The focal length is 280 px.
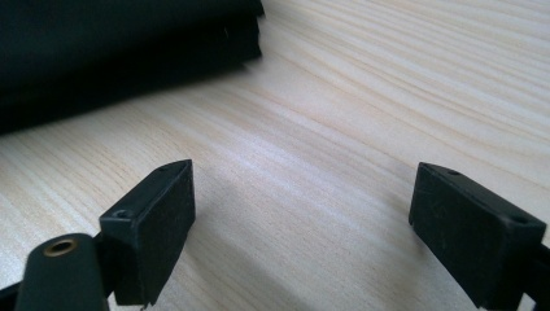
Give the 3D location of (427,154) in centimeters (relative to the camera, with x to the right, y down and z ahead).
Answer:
(6.3, 0.0, 11.5)

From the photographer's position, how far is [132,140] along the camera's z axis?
11.8 cm

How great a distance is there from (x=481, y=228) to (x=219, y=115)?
9.9cm

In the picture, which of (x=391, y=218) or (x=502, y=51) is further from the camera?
(x=502, y=51)

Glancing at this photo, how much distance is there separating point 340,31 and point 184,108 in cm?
9.2

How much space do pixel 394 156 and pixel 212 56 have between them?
9.9cm

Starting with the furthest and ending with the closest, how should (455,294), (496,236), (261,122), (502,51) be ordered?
(502,51) > (261,122) > (455,294) > (496,236)

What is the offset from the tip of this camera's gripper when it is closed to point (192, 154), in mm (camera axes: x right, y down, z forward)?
(-42, -7, 2)

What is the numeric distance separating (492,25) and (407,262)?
5.69 inches

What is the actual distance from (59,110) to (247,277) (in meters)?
0.112

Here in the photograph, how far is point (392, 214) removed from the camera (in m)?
0.103

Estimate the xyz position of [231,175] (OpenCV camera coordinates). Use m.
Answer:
(-0.017, 0.008, 0.110)

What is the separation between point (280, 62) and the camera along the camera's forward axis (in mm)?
140

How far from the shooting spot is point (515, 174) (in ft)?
0.364

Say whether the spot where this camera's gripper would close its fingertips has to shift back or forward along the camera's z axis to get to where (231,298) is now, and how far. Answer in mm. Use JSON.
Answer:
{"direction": "back", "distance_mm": 23}

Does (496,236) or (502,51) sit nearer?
(496,236)

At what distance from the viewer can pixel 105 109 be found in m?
0.126

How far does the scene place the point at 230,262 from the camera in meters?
0.095

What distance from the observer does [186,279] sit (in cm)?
9.2

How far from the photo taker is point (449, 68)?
139 mm

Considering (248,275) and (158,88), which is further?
(158,88)

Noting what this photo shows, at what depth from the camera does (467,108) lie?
0.127 m

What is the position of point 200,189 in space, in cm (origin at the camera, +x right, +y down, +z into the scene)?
(-2.8, 1.3, 10.7)

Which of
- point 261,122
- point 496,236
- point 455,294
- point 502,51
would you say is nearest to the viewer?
point 496,236

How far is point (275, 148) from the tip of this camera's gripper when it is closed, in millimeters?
13

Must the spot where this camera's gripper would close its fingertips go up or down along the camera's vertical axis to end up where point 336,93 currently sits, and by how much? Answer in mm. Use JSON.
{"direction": "up", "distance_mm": 35}

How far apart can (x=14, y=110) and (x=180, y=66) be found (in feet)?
0.244
